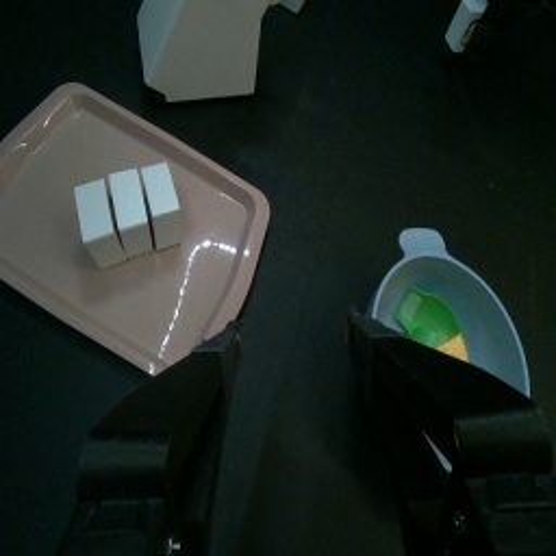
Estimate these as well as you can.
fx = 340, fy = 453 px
How far away from the viewer does point <513, 218> sit? A rough figure will do. Use a full sentence. -> Looking through the camera, point <513, 218> is about 39 centimeters away.
In this image, is point <68, 418> over 10 centimeters away from the camera? Return a boolean. -> true
What is the distance between the camera and point <140, 331>? A rough figure will do. Use a full sentence. -> The scene depth at point <140, 331> is 28 centimeters.
Identify whichever of point <268, 292> and point <263, 476> lies farther from the camera. Use a full sentence. -> Between point <268, 292> and point <263, 476>, the object deeper in the scene is point <268, 292>.
Measure point <268, 292> to point <68, 418>, straight line. A rough figure will do. Use a full sentence. -> Point <268, 292> and point <68, 418> are 17 centimeters apart.
